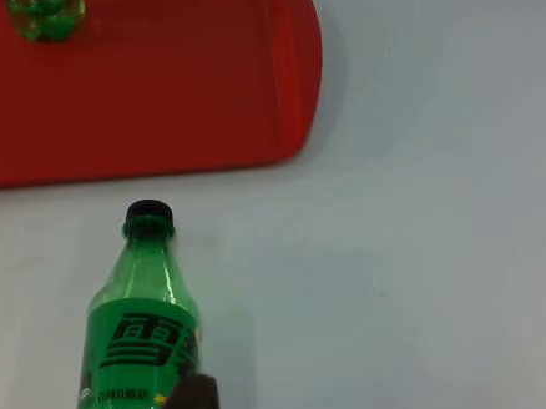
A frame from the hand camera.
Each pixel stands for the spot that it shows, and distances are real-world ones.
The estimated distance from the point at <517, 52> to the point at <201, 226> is 29 centimetres.
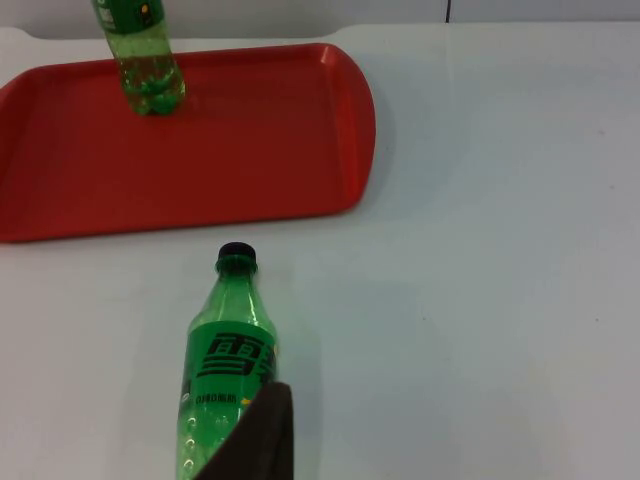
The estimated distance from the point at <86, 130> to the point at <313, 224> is 27 centimetres.
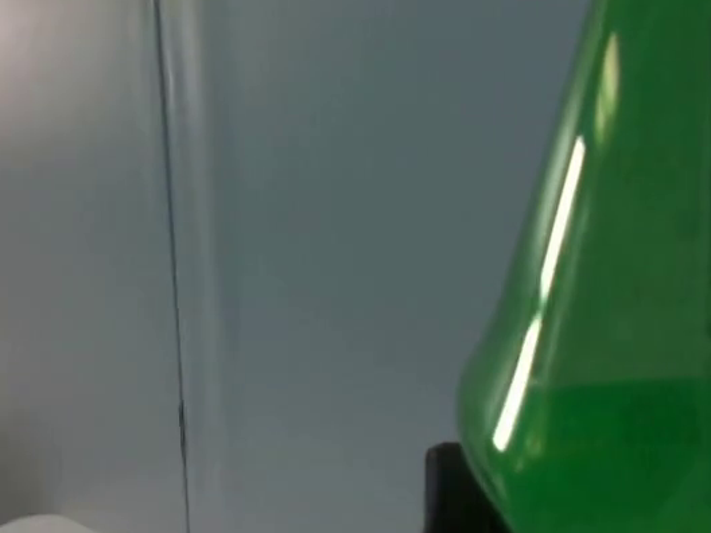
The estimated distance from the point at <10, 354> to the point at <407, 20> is 54 centimetres.
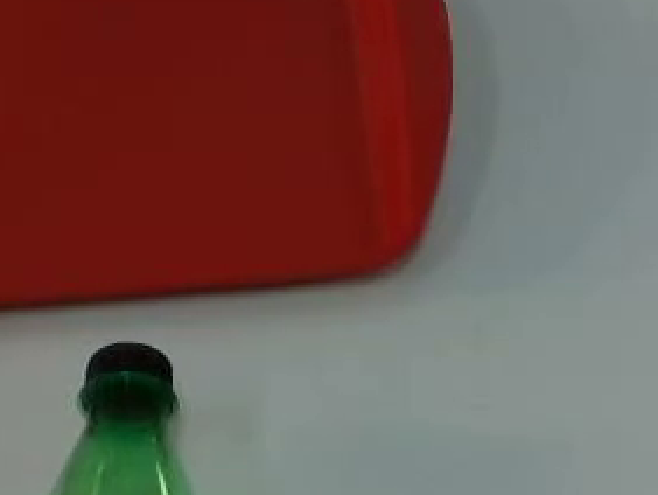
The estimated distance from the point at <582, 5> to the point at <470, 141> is 10 centimetres.
